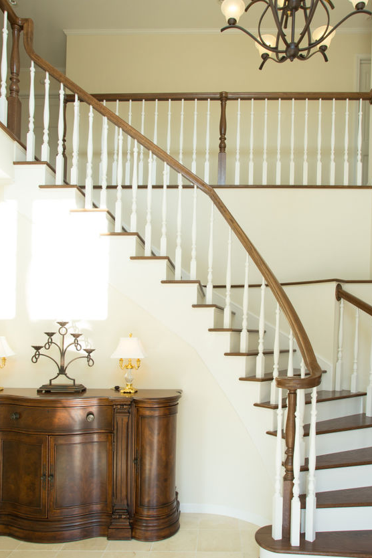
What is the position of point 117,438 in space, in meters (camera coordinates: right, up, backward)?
(-0.47, -1.09, -3.45)

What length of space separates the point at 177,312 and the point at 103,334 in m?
0.62

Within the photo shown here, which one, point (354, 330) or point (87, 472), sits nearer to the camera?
point (87, 472)

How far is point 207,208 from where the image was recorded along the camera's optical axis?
5.24 metres

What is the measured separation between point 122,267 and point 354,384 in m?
2.14

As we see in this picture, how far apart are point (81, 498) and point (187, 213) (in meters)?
2.93

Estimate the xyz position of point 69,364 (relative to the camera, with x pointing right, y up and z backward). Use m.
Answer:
(-0.91, -0.67, -3.95)

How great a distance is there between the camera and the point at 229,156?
6426mm

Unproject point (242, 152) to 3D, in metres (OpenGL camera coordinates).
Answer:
(0.72, 1.62, -6.45)

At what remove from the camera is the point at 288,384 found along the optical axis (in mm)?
2897

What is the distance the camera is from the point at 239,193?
5260 millimetres

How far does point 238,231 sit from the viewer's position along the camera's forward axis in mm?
3722

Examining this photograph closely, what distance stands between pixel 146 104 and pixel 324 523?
17.6 feet

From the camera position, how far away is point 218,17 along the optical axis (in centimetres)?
638

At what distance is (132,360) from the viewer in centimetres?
398

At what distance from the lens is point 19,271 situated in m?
4.03

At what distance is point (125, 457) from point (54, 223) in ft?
6.12

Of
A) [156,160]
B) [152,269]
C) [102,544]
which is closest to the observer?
[102,544]

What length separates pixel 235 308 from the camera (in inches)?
194

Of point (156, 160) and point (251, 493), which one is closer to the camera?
point (251, 493)

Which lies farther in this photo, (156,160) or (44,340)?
(156,160)

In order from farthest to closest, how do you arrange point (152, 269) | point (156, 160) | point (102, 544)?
1. point (156, 160)
2. point (152, 269)
3. point (102, 544)

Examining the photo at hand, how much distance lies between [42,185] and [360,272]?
3.16 m
